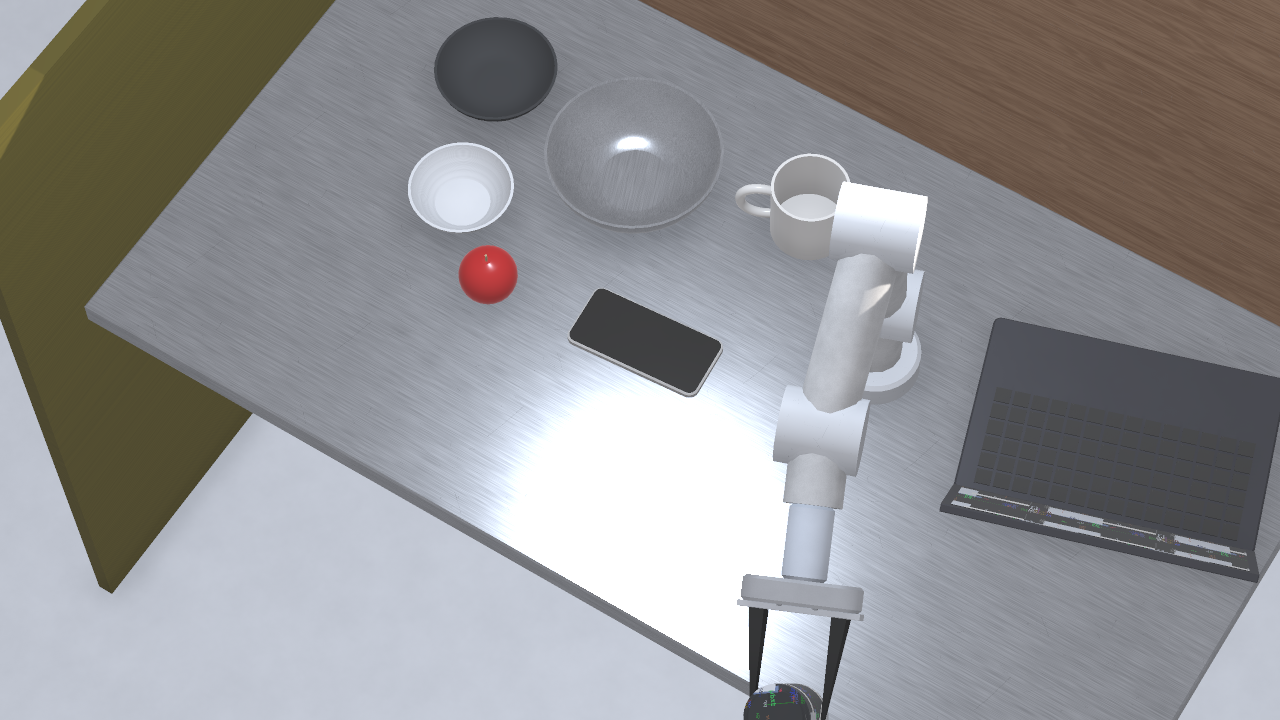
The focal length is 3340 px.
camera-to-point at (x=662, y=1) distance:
14.0 ft.
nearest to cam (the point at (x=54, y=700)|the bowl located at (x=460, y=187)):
The bowl located at (x=460, y=187).
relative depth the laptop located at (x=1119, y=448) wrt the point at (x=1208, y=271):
-2.3 ft.
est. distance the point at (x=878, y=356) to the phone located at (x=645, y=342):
0.8 ft.
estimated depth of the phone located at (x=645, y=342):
11.2 ft.
